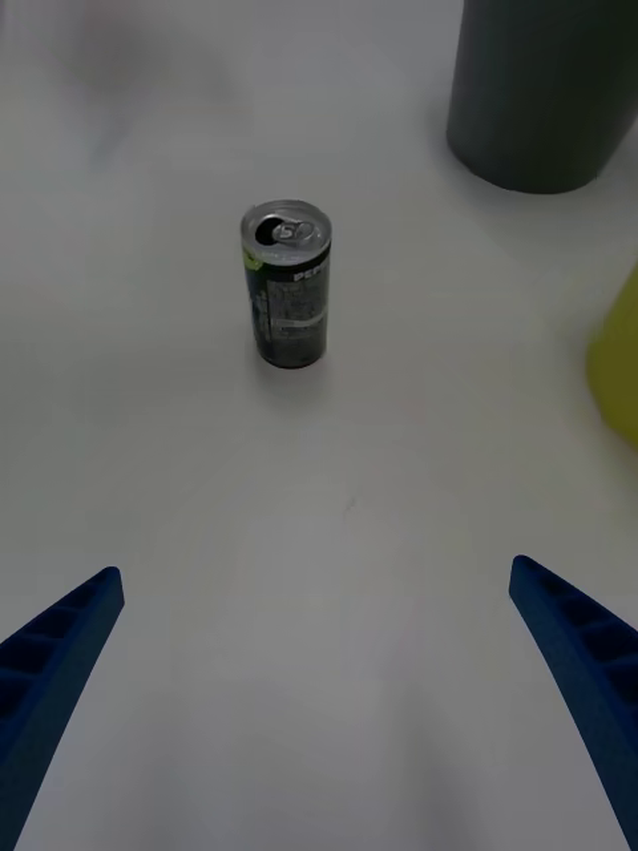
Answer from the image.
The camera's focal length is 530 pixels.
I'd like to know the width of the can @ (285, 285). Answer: ~4.8 centimeters.
